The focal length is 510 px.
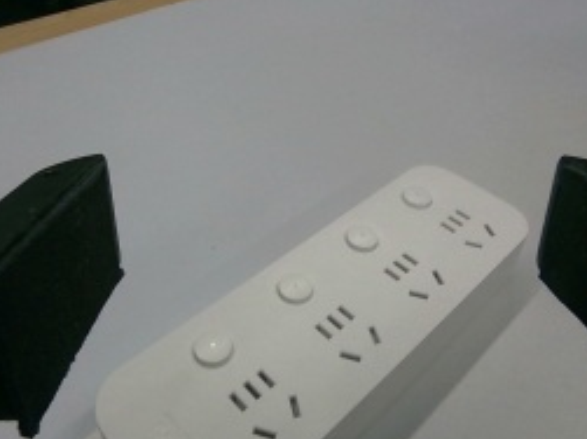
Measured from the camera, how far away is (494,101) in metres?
0.386

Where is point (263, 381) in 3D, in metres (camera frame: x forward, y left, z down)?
(0.181, 0.011, 0.057)

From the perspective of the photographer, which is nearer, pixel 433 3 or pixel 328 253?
pixel 328 253

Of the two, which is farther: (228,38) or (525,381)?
(228,38)

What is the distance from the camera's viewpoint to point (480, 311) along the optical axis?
24.3cm

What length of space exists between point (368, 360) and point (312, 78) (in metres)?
0.274

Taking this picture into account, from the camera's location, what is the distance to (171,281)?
25.0 cm

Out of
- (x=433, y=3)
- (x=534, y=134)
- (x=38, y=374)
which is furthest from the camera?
(x=433, y=3)

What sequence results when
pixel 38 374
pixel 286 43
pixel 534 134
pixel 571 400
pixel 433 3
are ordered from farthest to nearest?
pixel 433 3 → pixel 286 43 → pixel 534 134 → pixel 571 400 → pixel 38 374

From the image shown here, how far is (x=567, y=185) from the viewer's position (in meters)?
0.090

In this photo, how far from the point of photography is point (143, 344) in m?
0.224

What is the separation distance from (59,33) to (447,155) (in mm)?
386

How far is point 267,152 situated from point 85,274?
0.251 m

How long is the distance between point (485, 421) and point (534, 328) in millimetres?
57

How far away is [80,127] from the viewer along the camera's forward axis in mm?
346

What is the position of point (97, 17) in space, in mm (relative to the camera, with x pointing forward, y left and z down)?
(515, 203, -209)

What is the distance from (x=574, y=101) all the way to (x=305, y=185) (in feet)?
0.774

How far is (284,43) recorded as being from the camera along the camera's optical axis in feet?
1.485

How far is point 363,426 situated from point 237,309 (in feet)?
0.214

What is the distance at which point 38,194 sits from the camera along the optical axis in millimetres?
81

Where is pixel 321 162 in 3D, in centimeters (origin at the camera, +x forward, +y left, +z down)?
(32.5, -1.8, -3.7)

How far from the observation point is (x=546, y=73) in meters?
0.422

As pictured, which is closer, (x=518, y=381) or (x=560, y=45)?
(x=518, y=381)
